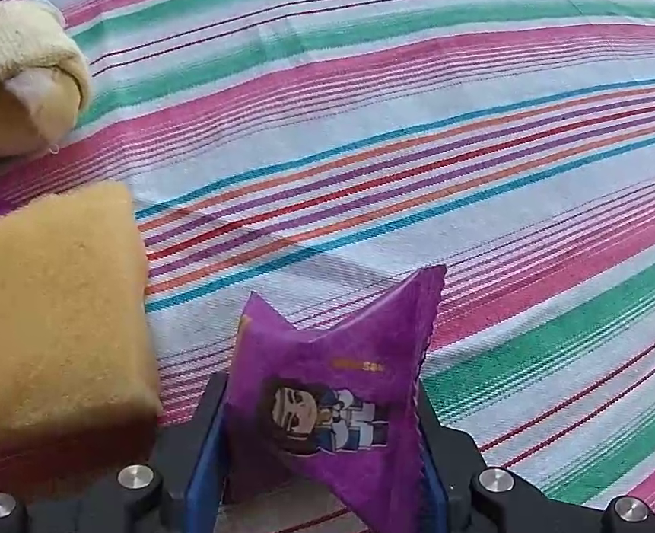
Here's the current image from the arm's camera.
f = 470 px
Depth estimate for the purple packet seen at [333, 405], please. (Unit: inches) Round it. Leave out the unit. 4
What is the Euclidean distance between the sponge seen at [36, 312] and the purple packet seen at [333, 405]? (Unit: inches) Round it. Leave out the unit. 3
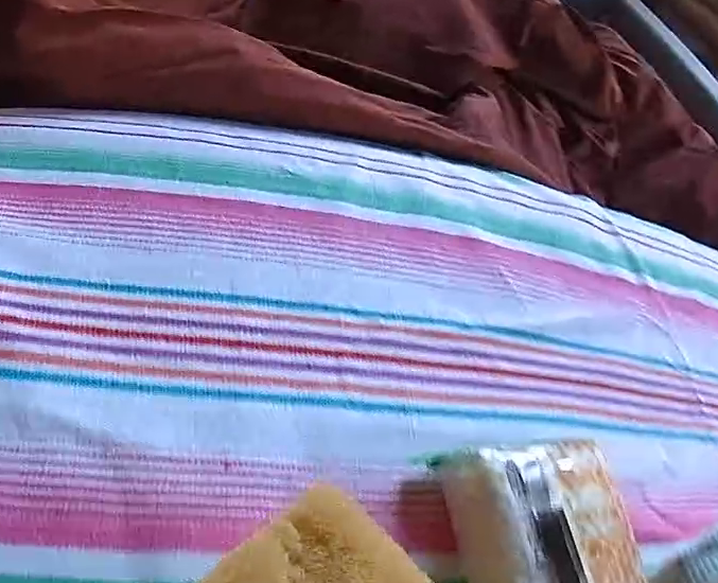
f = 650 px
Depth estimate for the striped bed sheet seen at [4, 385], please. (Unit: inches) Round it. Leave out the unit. 5
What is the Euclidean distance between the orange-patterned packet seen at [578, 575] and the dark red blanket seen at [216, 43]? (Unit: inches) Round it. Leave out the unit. 9
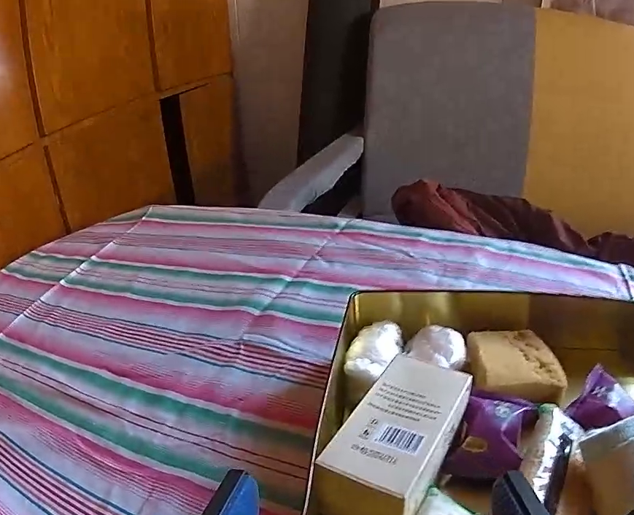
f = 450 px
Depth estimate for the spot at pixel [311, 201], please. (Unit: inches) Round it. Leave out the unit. 31
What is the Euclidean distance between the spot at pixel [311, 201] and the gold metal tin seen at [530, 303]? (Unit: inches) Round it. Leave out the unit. 20
